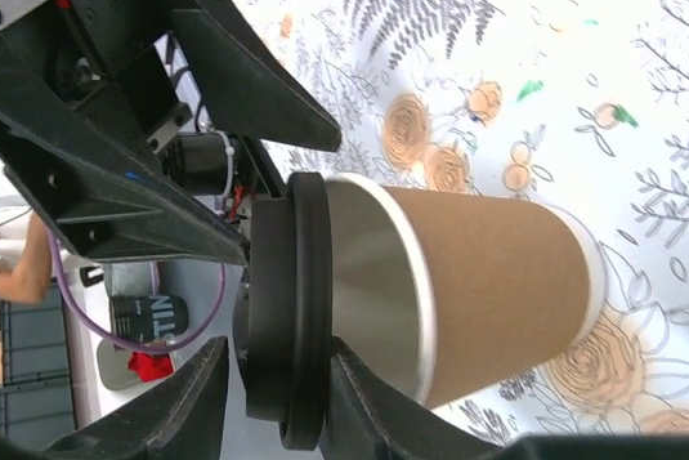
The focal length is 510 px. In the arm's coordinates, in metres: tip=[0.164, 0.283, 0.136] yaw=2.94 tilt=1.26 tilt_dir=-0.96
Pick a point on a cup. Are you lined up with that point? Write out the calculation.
Cup: at (464, 289)
Spot straight below the gripper: (561, 310)
Gap right in the picture ≈ 0.022 m (measured parallel to the ground, though from here the point appears left of the landing spot)
Gap up in the picture ≈ 0.017 m
Picture right, in the arm's axes = (cos(yaw), sin(yaw)) = (cos(2.94), sin(2.94)) = (-0.980, 0.200)
Picture up, in the arm's axes = (-sin(yaw), cos(yaw)) = (-0.200, -0.980)
Move = gap right × picture right + gap up × picture up = 0.022 × (-0.980, 0.200) + 0.017 × (-0.200, -0.980) = (-0.025, -0.012) m
New position = tip + move = (0.164, 0.283) + (-0.025, -0.012) = (0.139, 0.271) m
Length of the move = √((-0.025)² + (-0.012)²) = 0.028 m
Lined up (within 0.02 m)? 0.028 ≥ 0.02, so no
